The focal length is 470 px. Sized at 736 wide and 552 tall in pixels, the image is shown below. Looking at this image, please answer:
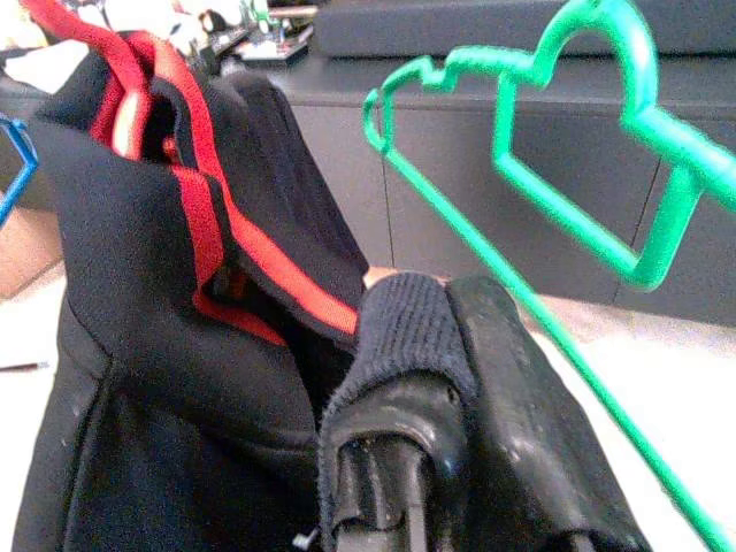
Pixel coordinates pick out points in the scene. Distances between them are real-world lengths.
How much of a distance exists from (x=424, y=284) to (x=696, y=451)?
0.94 metres

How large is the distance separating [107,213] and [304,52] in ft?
2.70

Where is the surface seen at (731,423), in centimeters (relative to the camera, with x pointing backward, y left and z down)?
(-80.5, -63.2, 26.8)

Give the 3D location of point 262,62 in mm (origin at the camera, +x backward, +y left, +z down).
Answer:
(-825, 189, -370)

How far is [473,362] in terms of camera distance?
66mm

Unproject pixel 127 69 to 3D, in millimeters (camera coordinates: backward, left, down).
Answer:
(-142, 75, -62)

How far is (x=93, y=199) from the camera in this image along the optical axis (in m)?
0.12

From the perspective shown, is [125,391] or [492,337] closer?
[492,337]

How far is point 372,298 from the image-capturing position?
0.242 ft

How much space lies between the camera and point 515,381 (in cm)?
6.2

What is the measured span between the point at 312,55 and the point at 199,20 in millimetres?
331

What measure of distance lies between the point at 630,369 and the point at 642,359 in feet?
0.12

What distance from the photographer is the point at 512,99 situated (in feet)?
0.49

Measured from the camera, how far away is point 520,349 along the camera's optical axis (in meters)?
0.07

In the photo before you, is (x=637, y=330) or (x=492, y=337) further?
(x=637, y=330)

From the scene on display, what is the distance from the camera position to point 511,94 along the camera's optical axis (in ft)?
0.48

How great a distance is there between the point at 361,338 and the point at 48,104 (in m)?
0.13

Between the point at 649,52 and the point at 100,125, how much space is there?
14.7 centimetres

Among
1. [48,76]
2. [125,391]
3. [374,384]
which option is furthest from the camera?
[48,76]

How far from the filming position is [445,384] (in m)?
0.06

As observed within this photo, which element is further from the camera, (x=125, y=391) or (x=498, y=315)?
(x=125, y=391)

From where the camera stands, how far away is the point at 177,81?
5.69 inches

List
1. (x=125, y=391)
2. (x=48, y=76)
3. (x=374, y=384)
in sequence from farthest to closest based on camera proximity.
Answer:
1. (x=48, y=76)
2. (x=125, y=391)
3. (x=374, y=384)
